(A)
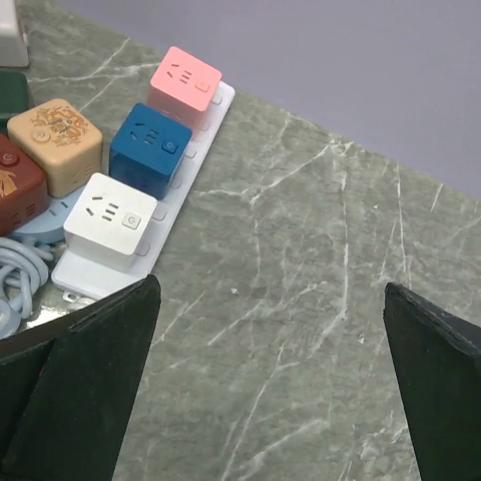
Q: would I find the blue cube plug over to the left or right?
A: left
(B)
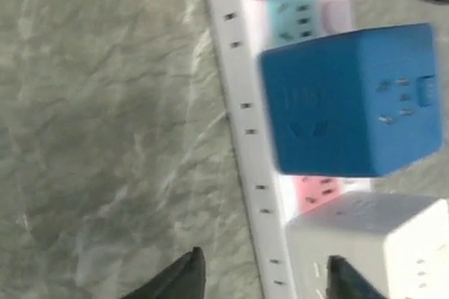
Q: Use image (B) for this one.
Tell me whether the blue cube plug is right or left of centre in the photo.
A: right
